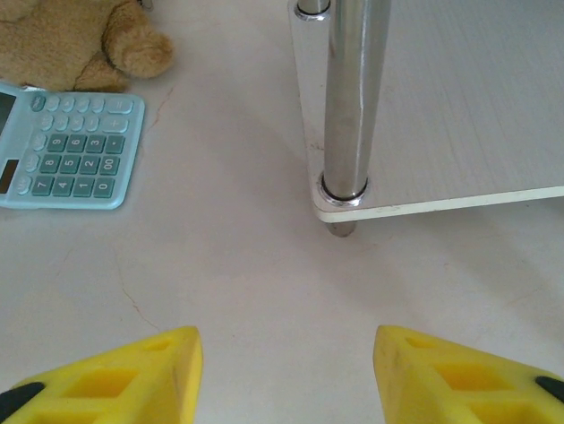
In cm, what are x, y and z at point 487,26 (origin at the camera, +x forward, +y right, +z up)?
(25.1, 14.8, 13.3)

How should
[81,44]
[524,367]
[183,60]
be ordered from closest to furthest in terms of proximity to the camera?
[524,367] → [81,44] → [183,60]

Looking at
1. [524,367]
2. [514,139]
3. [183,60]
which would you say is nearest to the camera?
[524,367]

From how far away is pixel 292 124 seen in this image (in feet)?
1.03

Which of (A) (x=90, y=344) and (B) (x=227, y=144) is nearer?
(A) (x=90, y=344)

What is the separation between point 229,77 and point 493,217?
10.38 inches

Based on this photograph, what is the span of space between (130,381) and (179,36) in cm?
38.8

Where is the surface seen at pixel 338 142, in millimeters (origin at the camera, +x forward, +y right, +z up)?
(179, 29, 35)

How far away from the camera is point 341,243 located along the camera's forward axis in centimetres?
26.6

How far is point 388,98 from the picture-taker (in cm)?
23.6

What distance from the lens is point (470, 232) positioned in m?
0.26

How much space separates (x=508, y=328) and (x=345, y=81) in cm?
19.8

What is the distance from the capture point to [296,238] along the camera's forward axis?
0.27m

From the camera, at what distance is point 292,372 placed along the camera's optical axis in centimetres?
23.3

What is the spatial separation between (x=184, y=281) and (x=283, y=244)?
0.08 metres

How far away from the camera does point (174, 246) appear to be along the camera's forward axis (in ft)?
0.92

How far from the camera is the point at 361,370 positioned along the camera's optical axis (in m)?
0.23

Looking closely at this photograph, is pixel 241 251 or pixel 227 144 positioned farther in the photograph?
pixel 227 144

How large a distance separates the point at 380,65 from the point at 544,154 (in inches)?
5.34

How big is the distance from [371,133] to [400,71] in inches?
3.79

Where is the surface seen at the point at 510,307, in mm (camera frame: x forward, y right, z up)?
(234, 154, -64)

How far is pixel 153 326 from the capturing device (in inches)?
10.07

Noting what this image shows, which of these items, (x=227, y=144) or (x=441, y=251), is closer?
(x=441, y=251)
